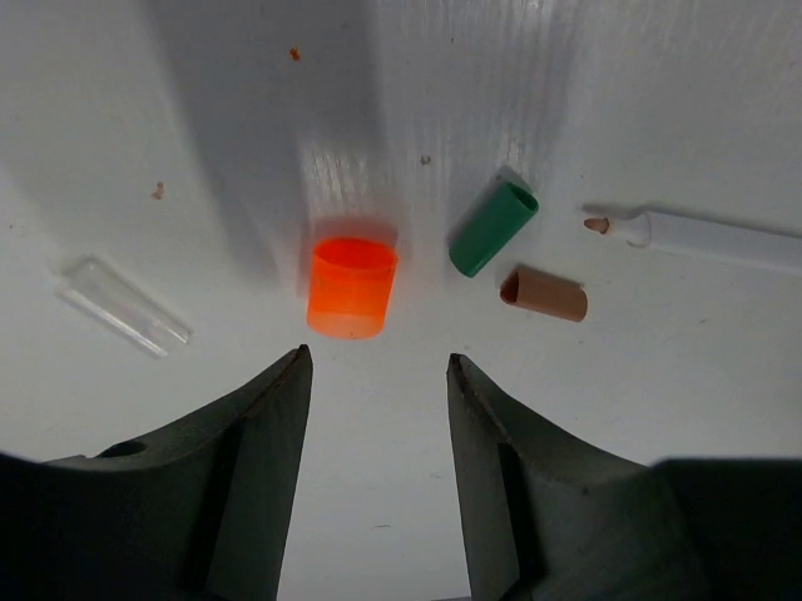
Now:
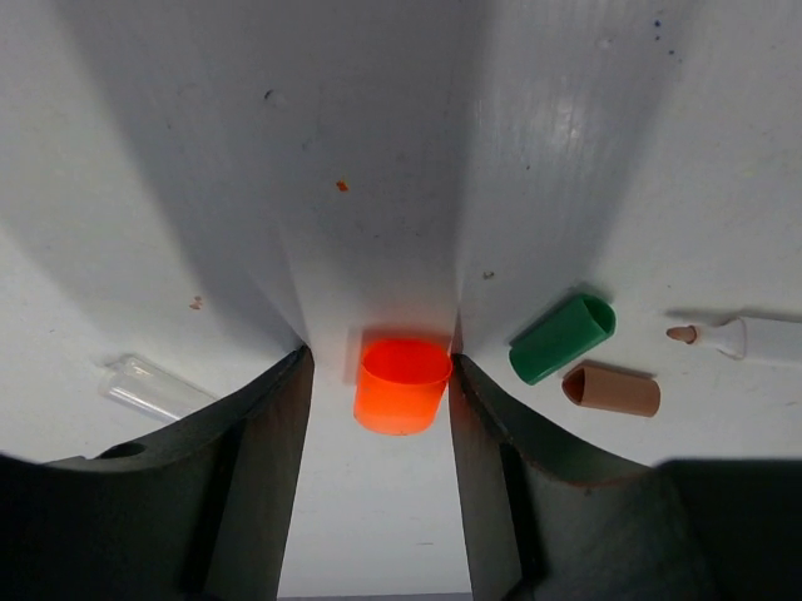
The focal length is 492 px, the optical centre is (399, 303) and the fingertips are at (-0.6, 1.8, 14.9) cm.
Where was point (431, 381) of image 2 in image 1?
[380, 268]
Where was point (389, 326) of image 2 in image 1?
[339, 218]
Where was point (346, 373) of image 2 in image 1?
[299, 279]
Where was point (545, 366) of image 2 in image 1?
[480, 257]
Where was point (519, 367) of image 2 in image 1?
[457, 260]
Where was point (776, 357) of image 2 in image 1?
[676, 244]
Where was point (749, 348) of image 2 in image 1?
[653, 238]
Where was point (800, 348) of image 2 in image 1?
[695, 240]
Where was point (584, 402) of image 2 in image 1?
[518, 302]
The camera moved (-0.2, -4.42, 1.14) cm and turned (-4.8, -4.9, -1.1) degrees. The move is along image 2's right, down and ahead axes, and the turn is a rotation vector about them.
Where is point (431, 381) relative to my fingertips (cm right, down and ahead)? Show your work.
In image 1: (380, 268)
Lens distortion: small
Without the rotation = (380, 268) rotated by (4.8, 4.9, 1.1) degrees = (423, 226)
Parallax in y = 226 - 381 = -155 px
Pixels from centre = 226 - 303 = -77 px
Depth = (focal length * move down - pixels from centre * move ahead) / parallax = (492 * (-4.42) - (-77) * 1.14) / (-155) = (-2174.64 - (-87.78)) / (-155) = -2086.86 / (-155) = 13.5 cm
Right of the camera = (x - centre x) * depth / focal length = (431 - 399) * 13.5 / 492 = 0.9 cm
Down from the camera = (y - centre y) * depth / focal length = (381 - 303) * 13.5 / 492 = 2.1 cm
From the fingertips = (right, down, depth) - fingertips = (0.9, 2.1, 13.5) - (-0.6, 1.8, 14.9) = (1.5, 0.3, -1.4) cm
Between the fingers? yes
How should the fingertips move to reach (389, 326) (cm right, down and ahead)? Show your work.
In image 1: (339, 218)
Lens distortion: small
Without the rotation = (339, 218) rotated by (4.8, 4.9, 1.1) degrees = (383, 175)
Parallax in y = 175 - 326 = -151 px
Pixels from centre = 175 - 303 = -128 px
Depth = (focal length * move down - pixels from centre * move ahead) / parallax = (492 * (-4.42) - (-128) * 1.14) / (-151) = (-2174.64 - (-145.92)) / (-151) = -2028.72 / (-151) = 13.4 cm
Right of the camera = (x - centre x) * depth / focal length = (389 - 399) * 13.4 / 492 = -0.3 cm
Down from the camera = (y - centre y) * depth / focal length = (326 - 303) * 13.4 / 492 = 0.6 cm
From the fingertips = (right, down, depth) - fingertips = (-0.3, 0.6, 13.4) - (-0.6, 1.8, 14.9) = (0.3, -1.2, -1.5) cm
Between the fingers? no
